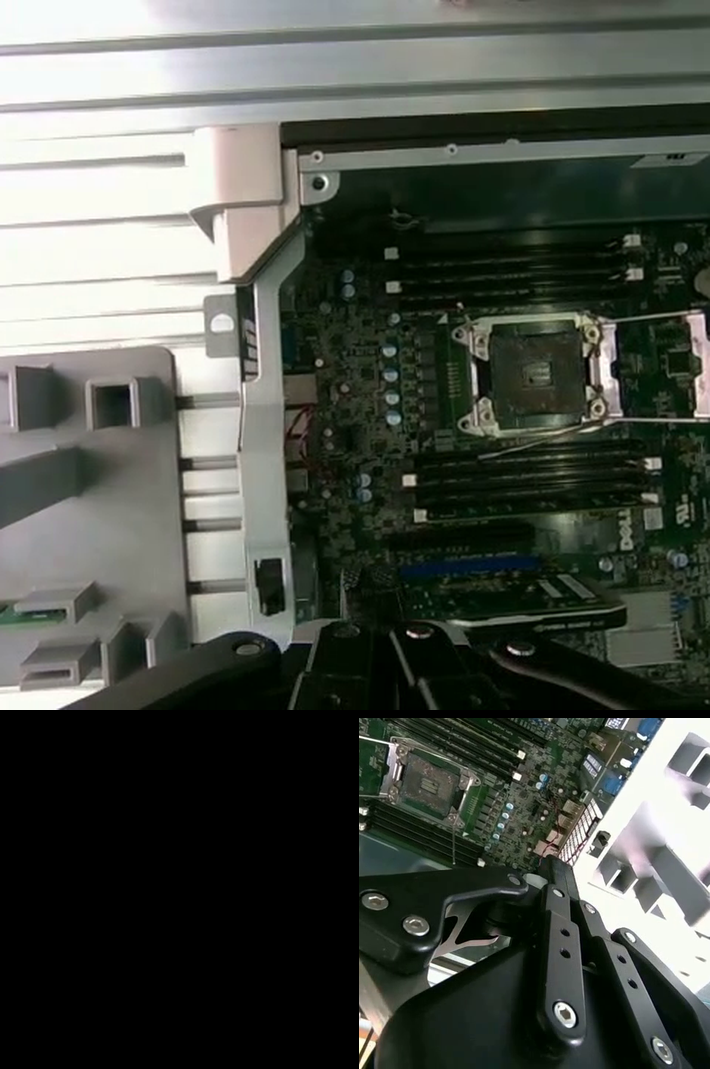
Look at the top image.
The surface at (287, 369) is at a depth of 35.4 cm.
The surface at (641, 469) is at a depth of 36.0 cm.
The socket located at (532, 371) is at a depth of 36.6 cm.
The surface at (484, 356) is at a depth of 36.5 cm.
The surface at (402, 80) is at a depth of 39.4 cm.
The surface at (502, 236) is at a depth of 37.0 cm.
